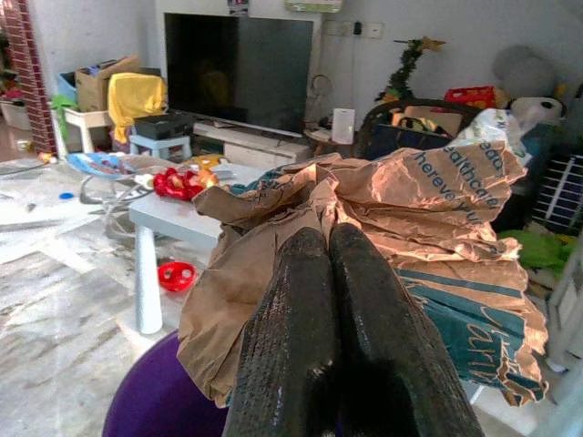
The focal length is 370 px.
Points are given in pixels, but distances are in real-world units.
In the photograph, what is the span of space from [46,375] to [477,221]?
1247 mm

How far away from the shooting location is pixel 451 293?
121 millimetres

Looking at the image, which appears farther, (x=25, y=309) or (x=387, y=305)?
(x=25, y=309)

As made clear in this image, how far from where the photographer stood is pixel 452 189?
125 millimetres

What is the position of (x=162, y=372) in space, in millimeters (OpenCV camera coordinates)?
(-145, 178, 416)

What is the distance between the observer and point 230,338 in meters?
0.105

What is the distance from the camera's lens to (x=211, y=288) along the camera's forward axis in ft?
0.392

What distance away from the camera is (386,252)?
12.8 cm

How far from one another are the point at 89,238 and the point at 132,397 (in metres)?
1.475

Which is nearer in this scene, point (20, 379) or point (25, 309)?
point (20, 379)

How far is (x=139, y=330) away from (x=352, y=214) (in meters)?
1.208

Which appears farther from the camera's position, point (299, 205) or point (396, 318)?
point (299, 205)

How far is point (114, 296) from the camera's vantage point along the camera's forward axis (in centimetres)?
132.5

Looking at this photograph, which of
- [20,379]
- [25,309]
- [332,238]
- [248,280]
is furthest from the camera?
[25,309]

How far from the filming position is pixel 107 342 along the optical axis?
1.140m

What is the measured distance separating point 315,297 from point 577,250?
1.548 metres

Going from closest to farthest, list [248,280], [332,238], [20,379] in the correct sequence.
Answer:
[332,238], [248,280], [20,379]

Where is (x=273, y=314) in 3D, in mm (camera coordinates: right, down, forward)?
(-3, 17, 62)

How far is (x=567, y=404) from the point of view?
85.0cm

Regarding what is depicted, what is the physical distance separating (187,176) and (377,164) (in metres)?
0.952

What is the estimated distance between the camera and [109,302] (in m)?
1.295

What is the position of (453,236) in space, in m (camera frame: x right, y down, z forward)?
(0.057, 0.007, 0.129)

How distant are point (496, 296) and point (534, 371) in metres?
0.024
